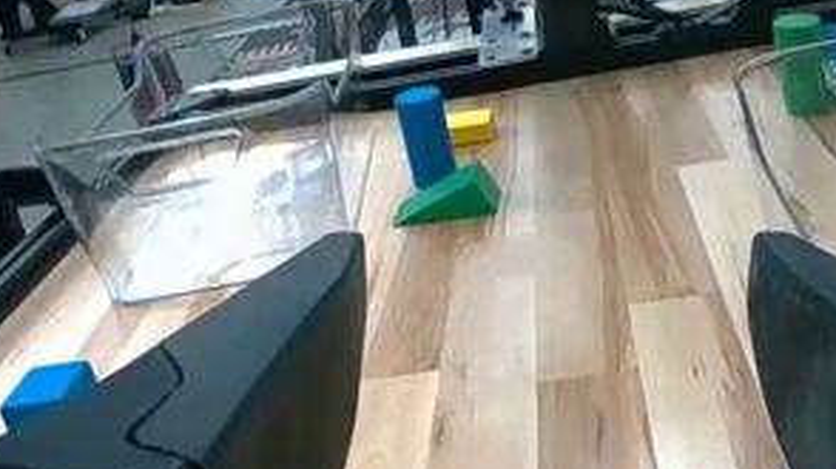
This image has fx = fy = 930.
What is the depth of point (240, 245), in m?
0.55
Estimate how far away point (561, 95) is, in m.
0.73
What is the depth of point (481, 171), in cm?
57.9
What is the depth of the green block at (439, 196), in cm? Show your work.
True size ≈ 5.8 cm
Edges: (404, 202), (497, 187)
Size in pixels = √((497 − 404)² + (202 − 187)²) = 94 px
Distance from the camera = focal length × true size / size in pixels = 930 × 5.8 / 94 = 57.4 cm
